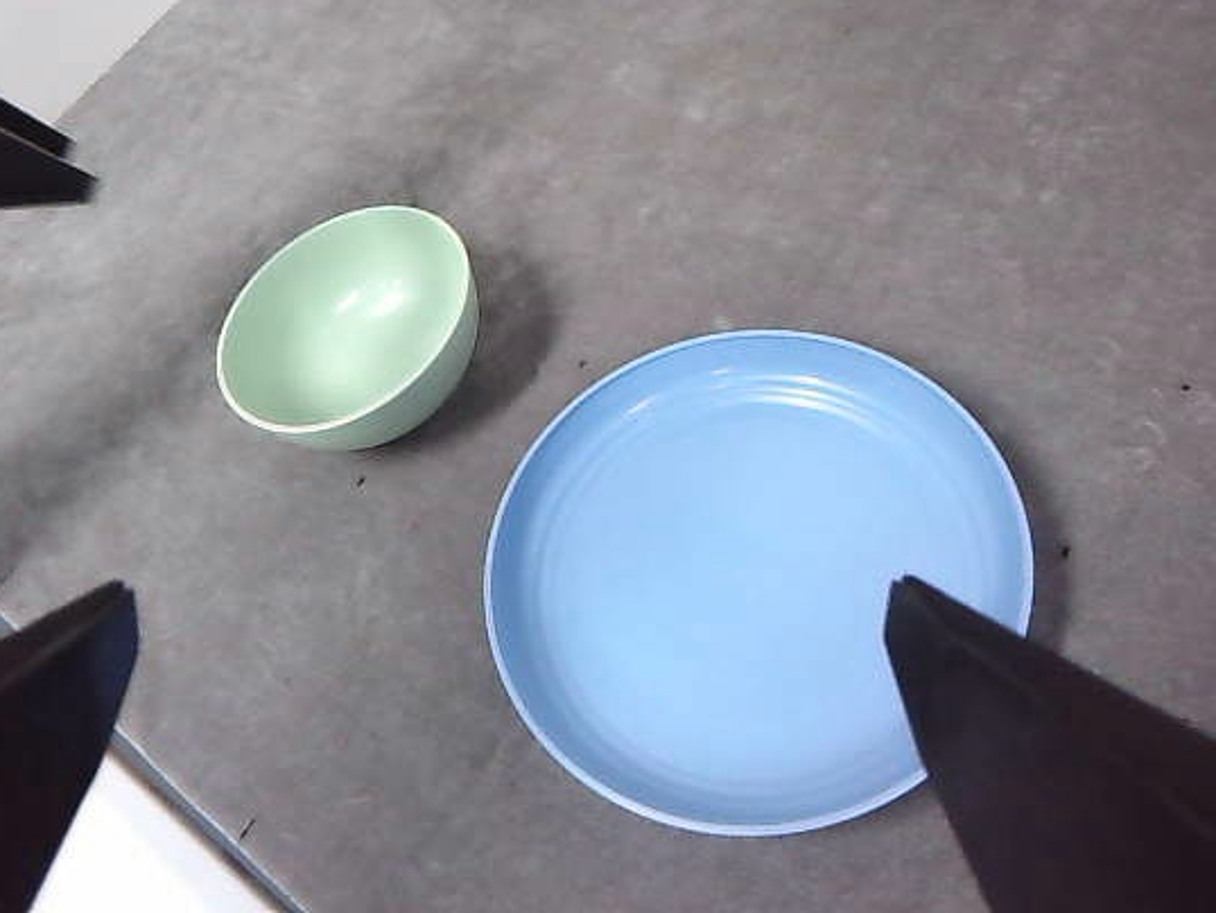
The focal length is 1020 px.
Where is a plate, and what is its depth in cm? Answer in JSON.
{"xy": [760, 575], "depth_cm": 39.2}
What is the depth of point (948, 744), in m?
0.108
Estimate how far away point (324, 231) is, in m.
0.544
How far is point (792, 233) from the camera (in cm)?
48.3
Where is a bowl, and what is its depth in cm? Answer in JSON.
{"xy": [346, 326], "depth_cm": 55.5}
